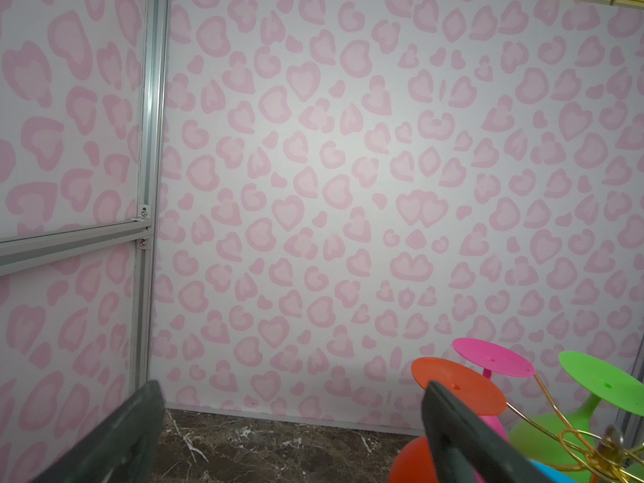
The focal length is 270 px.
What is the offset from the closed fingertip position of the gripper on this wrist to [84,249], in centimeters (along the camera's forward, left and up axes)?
(25.5, 32.8, 4.0)

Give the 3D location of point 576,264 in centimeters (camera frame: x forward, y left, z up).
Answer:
(71.5, -59.0, -5.1)

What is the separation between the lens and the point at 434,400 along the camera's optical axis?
91mm

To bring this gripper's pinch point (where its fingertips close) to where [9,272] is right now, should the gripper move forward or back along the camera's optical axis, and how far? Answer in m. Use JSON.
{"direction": "forward", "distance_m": 0.154}

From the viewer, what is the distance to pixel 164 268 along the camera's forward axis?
575mm

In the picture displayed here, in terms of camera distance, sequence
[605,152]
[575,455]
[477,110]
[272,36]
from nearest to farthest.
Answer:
[575,455] < [272,36] < [477,110] < [605,152]

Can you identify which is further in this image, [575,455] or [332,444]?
[332,444]

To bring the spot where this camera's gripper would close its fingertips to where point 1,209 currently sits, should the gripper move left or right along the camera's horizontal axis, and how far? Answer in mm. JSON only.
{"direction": "left", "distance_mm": 345}

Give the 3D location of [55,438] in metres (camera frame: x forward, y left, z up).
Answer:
(0.371, 0.415, -0.287)

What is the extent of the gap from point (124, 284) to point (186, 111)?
36.2 cm

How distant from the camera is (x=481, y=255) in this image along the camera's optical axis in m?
0.69

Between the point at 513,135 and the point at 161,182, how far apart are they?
2.583ft

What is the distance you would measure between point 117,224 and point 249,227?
0.25 m

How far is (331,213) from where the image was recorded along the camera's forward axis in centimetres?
62.2

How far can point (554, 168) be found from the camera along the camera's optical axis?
0.68 meters

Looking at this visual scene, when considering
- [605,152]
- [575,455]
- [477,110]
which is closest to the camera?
[575,455]

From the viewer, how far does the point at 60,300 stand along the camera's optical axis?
35.4 centimetres

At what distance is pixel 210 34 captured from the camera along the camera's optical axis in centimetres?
53.0

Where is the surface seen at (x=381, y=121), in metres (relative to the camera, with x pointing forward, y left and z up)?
(0.616, -0.126, 0.247)

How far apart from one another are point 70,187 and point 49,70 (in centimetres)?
14.0

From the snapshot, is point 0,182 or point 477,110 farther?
point 477,110

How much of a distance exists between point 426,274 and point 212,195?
0.52 meters

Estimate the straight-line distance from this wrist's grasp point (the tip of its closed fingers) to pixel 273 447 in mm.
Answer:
581

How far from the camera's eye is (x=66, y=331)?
1.218 ft

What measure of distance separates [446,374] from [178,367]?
592 mm

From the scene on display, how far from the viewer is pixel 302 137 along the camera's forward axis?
1.941 feet

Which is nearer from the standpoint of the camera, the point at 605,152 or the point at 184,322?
the point at 184,322
